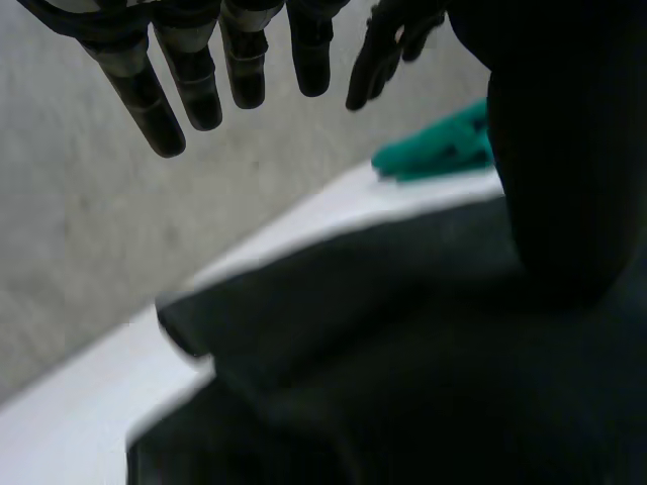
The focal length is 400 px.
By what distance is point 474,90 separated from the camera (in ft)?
4.206

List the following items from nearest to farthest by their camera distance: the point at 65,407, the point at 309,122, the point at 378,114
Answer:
1. the point at 65,407
2. the point at 309,122
3. the point at 378,114

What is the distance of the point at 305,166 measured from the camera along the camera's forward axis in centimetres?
78.2

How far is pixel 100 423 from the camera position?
31.1 cm

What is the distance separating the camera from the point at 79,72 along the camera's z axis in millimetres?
523

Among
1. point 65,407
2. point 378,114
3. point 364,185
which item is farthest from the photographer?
point 378,114

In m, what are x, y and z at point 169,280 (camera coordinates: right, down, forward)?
(-0.232, 0.052, 0.593)

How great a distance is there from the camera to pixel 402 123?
100.8cm

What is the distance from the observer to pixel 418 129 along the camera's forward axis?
1.053m

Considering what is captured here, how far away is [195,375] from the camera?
1.036 feet

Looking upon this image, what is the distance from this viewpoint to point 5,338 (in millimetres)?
462

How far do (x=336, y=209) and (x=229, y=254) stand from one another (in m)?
0.187

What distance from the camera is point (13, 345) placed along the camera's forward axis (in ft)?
1.530

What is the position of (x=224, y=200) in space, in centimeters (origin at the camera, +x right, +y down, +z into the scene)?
(-16.6, -7.6, 66.1)

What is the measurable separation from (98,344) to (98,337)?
1.5cm

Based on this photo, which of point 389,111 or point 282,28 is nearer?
point 282,28

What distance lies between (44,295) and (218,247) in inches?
9.66

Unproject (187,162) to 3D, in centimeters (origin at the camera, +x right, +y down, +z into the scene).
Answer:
(-21.4, -13.1, 62.0)

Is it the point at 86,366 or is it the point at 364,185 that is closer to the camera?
the point at 86,366

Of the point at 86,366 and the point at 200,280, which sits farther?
the point at 200,280

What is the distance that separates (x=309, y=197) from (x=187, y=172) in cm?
24.8

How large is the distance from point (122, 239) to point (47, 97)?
7.89 inches

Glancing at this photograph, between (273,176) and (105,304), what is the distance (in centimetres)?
35.0
